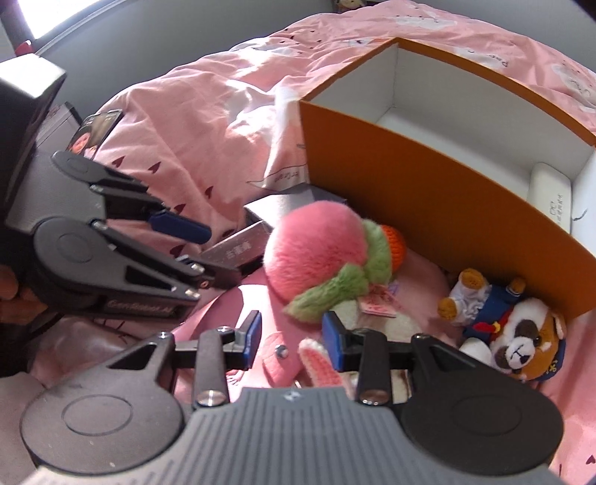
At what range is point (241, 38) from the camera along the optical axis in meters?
1.318

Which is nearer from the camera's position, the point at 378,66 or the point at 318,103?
the point at 318,103

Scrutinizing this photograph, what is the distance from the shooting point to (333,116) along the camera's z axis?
0.642 feet

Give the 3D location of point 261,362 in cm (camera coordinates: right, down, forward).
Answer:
(-2.1, 7.2, 17.1)

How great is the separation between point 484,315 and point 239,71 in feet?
1.591

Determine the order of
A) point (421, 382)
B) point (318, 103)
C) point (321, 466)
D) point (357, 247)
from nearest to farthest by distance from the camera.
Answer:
point (321, 466), point (421, 382), point (357, 247), point (318, 103)

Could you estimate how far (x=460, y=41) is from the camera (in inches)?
18.58

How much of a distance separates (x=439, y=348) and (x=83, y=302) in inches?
4.89

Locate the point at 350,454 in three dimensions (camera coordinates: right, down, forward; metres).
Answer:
(0.010, 0.036, 0.039)

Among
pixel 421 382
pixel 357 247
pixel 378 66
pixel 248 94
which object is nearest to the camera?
pixel 421 382

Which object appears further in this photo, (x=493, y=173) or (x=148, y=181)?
(x=493, y=173)

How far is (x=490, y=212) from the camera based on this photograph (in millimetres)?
167

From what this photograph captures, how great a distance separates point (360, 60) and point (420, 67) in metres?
0.128

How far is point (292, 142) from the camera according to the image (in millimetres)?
283

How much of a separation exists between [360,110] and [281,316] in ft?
0.799

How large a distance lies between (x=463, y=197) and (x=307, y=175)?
0.162m

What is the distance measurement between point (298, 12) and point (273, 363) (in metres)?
2.199

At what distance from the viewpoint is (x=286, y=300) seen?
0.622ft

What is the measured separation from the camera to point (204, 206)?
261 mm

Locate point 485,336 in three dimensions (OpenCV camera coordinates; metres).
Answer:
(0.156, 0.069, 0.180)

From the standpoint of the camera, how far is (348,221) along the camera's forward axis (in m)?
0.185

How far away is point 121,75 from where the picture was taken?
3.117 feet

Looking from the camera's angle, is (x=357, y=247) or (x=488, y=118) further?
(x=488, y=118)
